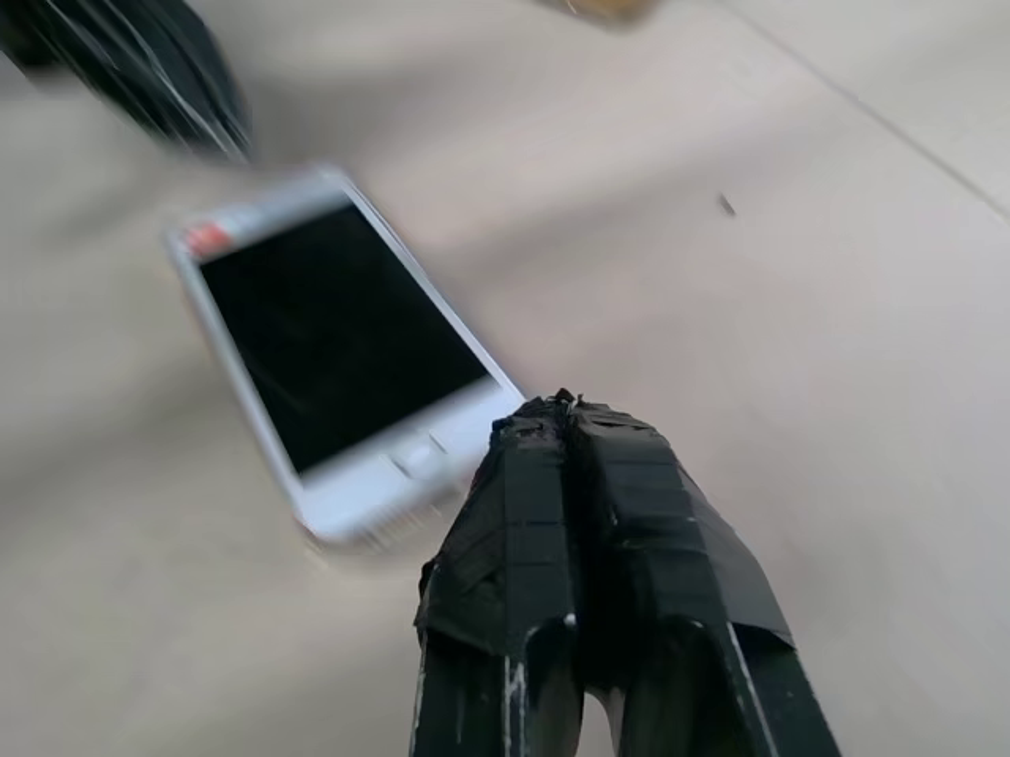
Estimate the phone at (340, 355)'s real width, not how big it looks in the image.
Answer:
0.060 metres
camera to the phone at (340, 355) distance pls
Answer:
0.165 metres
